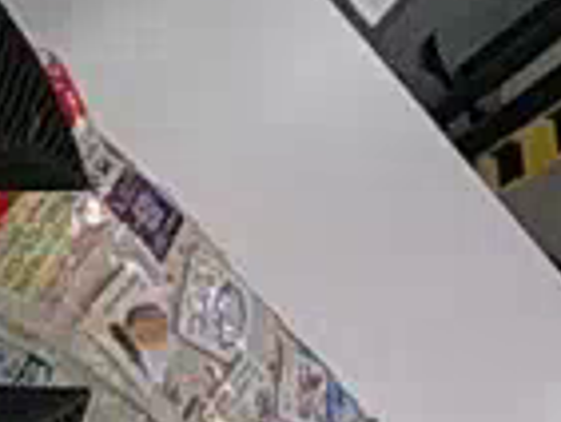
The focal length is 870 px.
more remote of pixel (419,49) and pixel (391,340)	Pixel (419,49)
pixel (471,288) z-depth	57.9 cm
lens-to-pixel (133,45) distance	47.2 cm
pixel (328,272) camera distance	48.7 cm
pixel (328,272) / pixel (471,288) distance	13.9 cm
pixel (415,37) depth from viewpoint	259.5 cm
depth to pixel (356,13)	239.4 cm
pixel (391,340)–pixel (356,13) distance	199.8 cm
